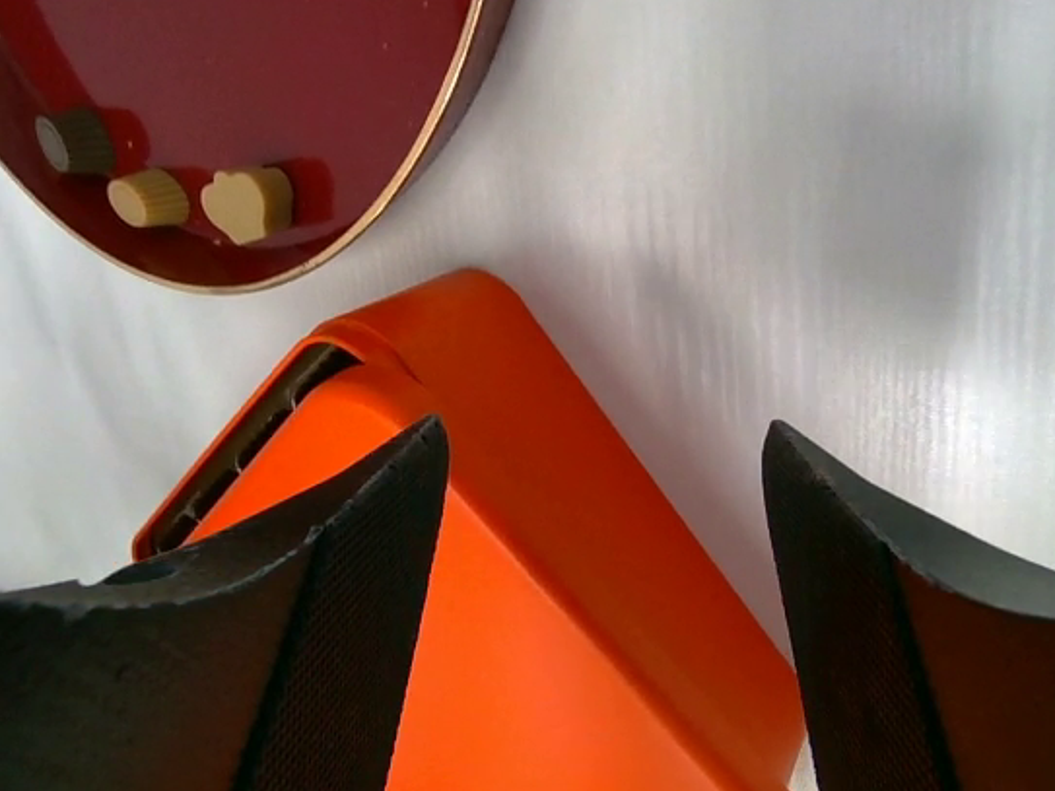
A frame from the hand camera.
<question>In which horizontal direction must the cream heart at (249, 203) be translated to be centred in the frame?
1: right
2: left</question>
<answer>1</answer>
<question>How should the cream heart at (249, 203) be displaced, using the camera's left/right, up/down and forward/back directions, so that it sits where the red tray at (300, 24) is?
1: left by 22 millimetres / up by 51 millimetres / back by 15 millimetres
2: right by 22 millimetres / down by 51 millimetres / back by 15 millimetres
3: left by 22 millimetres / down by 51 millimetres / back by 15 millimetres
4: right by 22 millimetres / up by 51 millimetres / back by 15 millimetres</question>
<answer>4</answer>
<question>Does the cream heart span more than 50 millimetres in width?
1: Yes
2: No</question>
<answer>2</answer>
